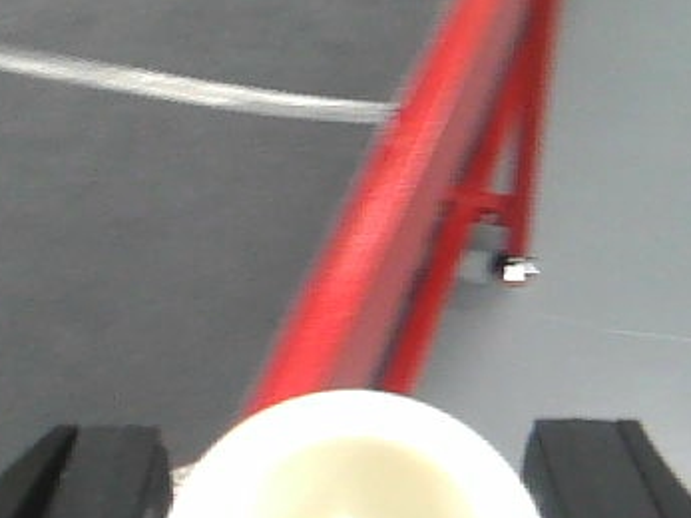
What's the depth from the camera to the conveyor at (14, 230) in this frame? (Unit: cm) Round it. ~67 centimeters
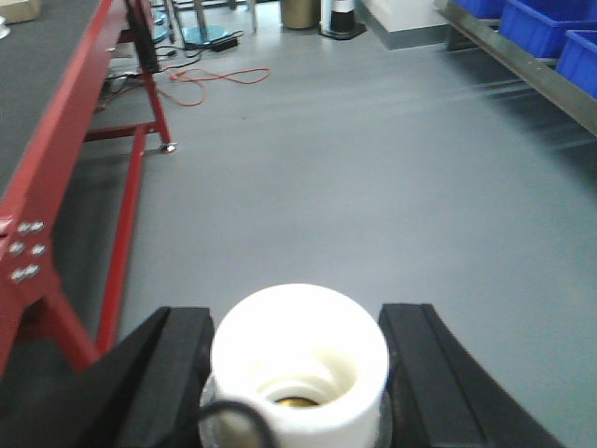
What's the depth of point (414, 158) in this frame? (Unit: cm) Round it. ~202 centimeters
